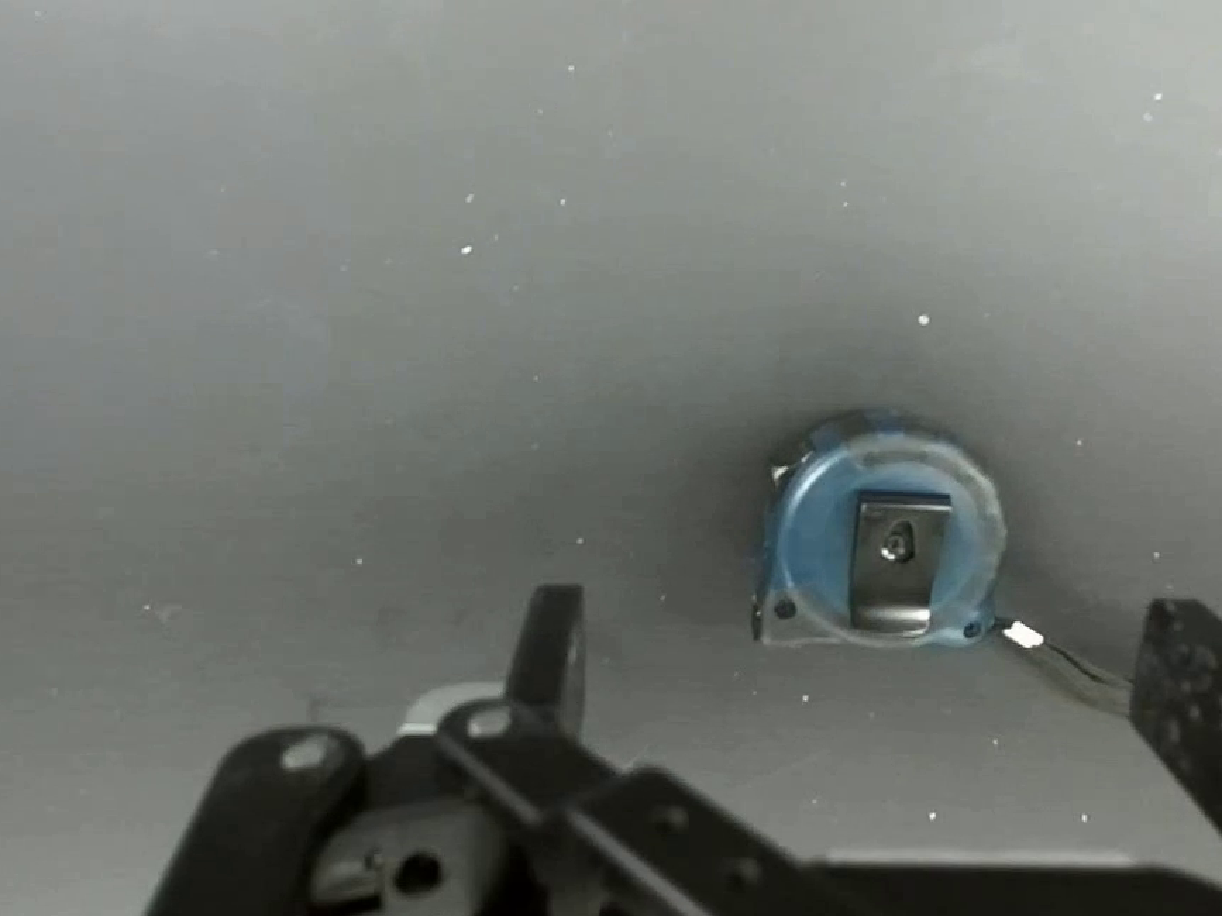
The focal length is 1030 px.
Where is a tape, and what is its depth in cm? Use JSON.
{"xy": [821, 533], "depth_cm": 26.0}
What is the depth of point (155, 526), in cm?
30.2
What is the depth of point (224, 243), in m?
0.274
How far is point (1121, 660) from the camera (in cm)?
29.8
